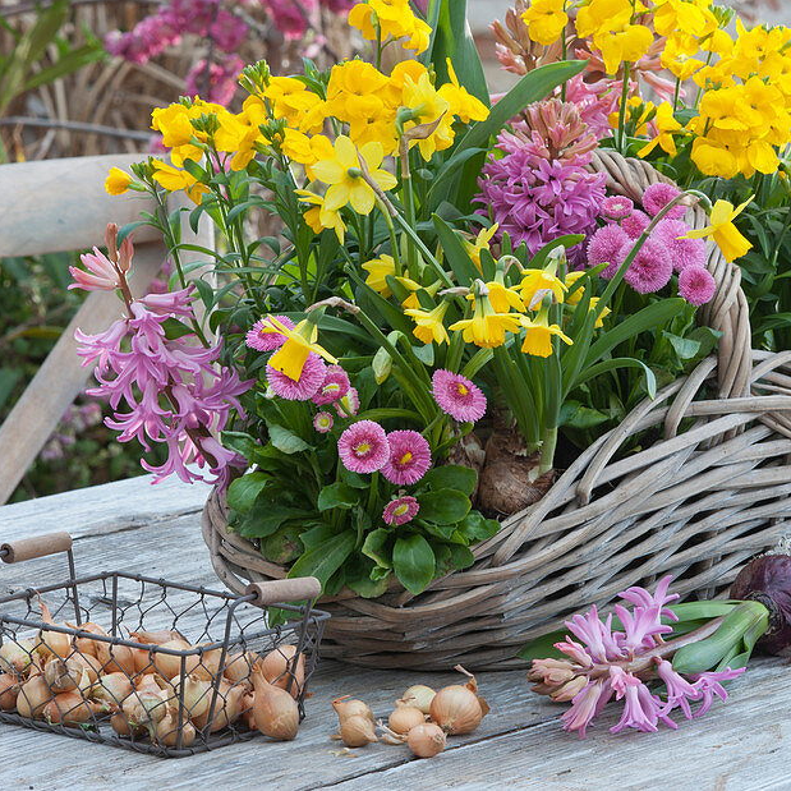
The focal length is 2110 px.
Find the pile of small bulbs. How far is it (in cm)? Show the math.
Location: (147, 684)
Endpoints: (0, 674), (298, 695)
Size in pixels = √((298 − 0)² + (695 − 674)²) = 299 px
True size ≈ 17.0 cm
Depth = focal length × true size / size in pixels = 2110 × 17.0 / 299 = 120.0 cm
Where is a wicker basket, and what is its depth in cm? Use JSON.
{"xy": [652, 501], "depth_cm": 124.9}
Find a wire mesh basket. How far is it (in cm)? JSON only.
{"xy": [141, 654], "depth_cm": 119.9}
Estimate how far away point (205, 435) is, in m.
1.243
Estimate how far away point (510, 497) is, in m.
1.228
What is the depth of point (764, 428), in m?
1.306
